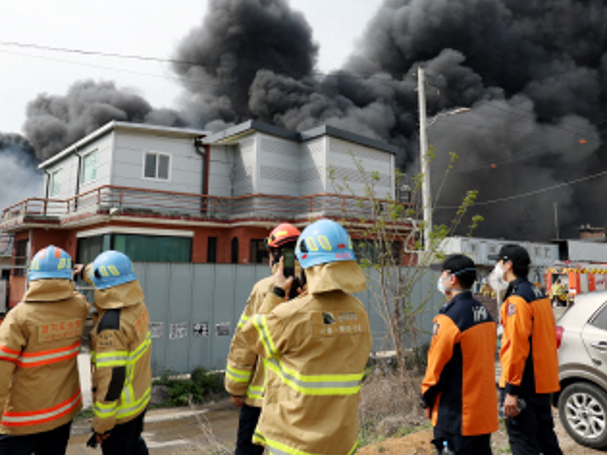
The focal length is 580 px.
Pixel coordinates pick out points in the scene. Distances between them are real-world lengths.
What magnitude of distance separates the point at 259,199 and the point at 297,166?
8.75 feet

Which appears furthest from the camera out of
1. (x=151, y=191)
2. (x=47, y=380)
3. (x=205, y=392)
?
(x=151, y=191)

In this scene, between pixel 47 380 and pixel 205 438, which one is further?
pixel 205 438

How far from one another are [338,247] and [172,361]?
10160 millimetres

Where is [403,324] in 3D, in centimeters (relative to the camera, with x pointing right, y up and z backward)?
(163, -152, -928)

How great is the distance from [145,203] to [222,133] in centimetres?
410

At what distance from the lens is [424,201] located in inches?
411

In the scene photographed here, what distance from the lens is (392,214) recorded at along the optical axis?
9.09 m

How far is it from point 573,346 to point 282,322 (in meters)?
3.75

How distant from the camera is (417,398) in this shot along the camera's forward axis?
310 inches

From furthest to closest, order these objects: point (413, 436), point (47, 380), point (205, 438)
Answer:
point (205, 438), point (413, 436), point (47, 380)

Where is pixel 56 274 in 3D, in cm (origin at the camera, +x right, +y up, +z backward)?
(-142, -26, -361)

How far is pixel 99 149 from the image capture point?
2330 centimetres

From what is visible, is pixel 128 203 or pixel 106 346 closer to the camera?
pixel 106 346

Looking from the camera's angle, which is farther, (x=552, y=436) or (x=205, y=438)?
(x=205, y=438)

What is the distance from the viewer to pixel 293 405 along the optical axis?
8.28ft

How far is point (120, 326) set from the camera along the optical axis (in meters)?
3.81

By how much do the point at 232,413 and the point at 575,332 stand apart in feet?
21.9

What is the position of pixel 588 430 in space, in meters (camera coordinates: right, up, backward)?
(2.55, -1.80, -5.11)

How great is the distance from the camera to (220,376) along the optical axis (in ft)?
39.9

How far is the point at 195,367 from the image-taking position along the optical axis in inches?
484

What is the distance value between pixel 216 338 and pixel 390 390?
5471 mm

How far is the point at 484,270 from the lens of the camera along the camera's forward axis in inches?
955
